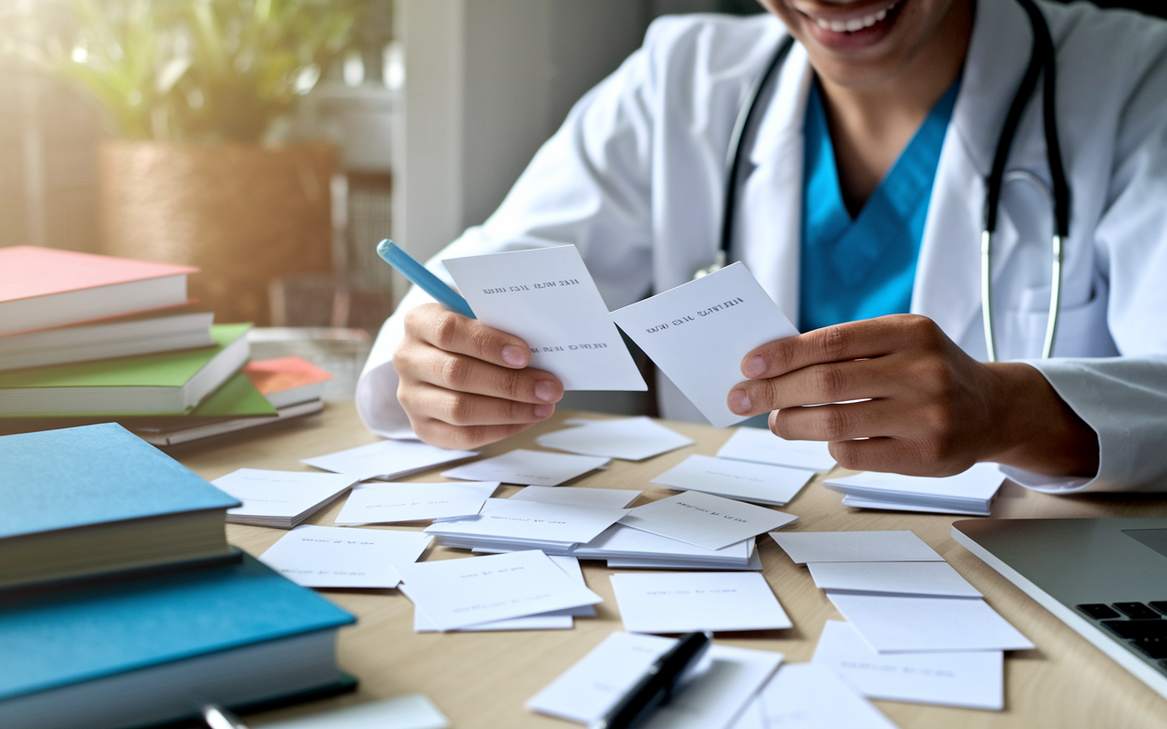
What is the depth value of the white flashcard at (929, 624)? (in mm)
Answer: roughly 621 millimetres
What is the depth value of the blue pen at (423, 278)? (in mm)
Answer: roughly 800 millimetres
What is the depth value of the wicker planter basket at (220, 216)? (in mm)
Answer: roughly 2078 millimetres
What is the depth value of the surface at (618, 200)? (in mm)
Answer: roughly 1171 millimetres
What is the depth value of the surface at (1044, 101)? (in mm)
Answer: roughly 1020 millimetres
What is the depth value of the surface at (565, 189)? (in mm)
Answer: roughly 1142 millimetres
